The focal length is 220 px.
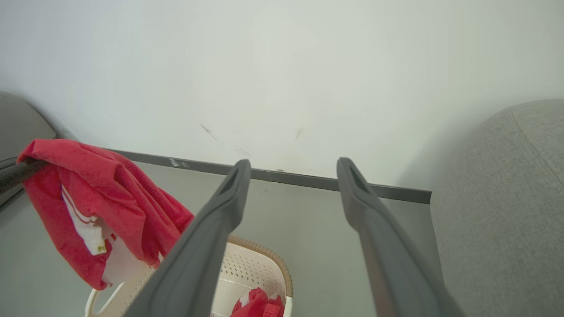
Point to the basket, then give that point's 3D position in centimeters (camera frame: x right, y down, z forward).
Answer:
(251,263), at (-5.6, 19.5, 39.1)

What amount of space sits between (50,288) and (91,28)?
632mm

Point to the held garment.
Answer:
(102, 185)

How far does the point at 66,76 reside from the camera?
24.15 inches

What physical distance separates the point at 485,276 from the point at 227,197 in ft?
0.95

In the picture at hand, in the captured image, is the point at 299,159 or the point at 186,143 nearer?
the point at 299,159

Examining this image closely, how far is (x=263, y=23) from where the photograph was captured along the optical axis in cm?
35.9

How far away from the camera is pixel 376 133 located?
43.8 centimetres

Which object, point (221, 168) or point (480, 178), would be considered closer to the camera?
point (480, 178)

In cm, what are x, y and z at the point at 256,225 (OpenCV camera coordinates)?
(-6.6, 17.8, 55.6)

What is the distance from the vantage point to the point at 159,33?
0.43 m

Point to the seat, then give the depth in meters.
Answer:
(498,211), 0.220 meters

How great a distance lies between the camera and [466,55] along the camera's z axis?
0.30 meters

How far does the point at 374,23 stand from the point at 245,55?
0.742 feet

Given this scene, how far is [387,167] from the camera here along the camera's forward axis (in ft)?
1.60

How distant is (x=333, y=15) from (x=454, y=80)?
0.21 metres

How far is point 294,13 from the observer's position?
0.33 metres

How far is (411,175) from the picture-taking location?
484 millimetres

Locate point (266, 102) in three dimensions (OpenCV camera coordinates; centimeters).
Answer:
(-3.4, -11.6, 46.8)

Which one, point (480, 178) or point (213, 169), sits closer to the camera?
point (480, 178)
